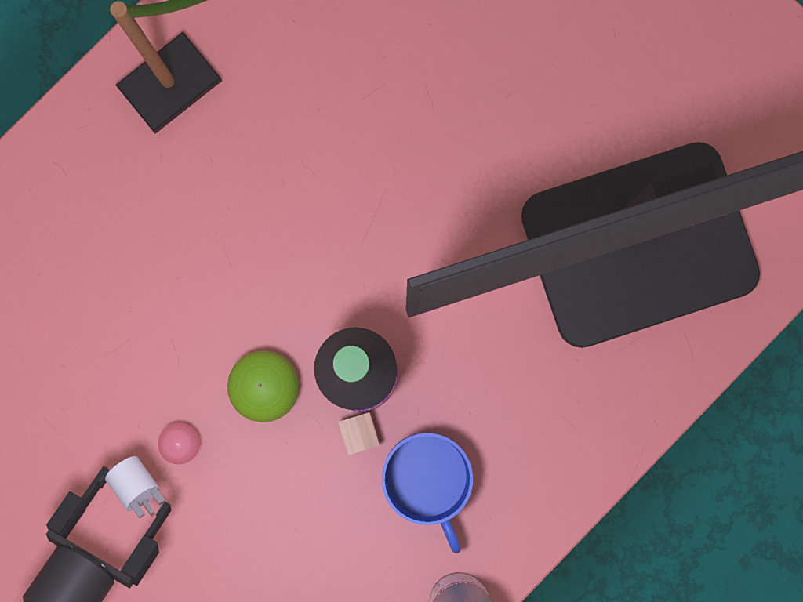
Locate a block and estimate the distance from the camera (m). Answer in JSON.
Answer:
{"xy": [359, 433], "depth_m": 1.459}

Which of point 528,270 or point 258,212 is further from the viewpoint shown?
point 258,212

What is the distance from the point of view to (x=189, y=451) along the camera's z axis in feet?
4.82

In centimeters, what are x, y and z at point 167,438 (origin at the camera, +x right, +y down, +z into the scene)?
(-23.7, 13.9, 146.7)

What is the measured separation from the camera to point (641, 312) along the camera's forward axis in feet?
4.95

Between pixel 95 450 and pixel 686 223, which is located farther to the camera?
pixel 95 450

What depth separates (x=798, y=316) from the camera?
2419mm

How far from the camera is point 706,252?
1.51 metres

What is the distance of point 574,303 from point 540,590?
994 millimetres

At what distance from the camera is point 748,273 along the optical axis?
151.2cm

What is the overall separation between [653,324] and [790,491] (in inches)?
39.65

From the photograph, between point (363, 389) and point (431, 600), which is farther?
point (431, 600)

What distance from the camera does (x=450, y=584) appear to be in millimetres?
1404

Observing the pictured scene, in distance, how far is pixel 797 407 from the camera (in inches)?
94.74

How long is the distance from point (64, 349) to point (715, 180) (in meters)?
0.73

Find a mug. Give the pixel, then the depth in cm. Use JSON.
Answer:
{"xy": [428, 481], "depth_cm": 150.0}

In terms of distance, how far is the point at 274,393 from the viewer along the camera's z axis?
4.745ft

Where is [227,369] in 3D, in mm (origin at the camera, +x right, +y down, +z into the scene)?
(-182, 72, 1513)

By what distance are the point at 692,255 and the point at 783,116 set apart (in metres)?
0.18
